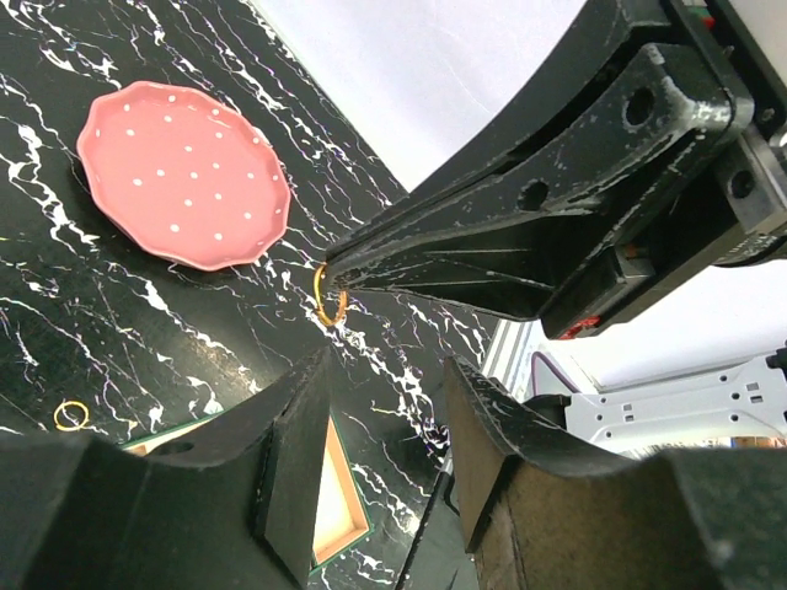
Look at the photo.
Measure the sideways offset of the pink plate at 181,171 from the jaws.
left by 20.7 cm
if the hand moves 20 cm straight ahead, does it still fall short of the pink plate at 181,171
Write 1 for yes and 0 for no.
1
